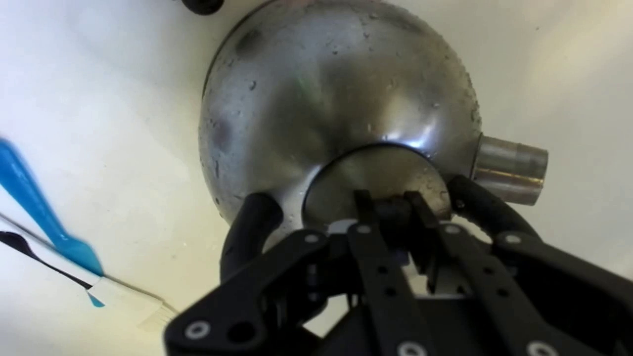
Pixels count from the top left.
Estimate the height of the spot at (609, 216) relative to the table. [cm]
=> It's 0.0 cm up.
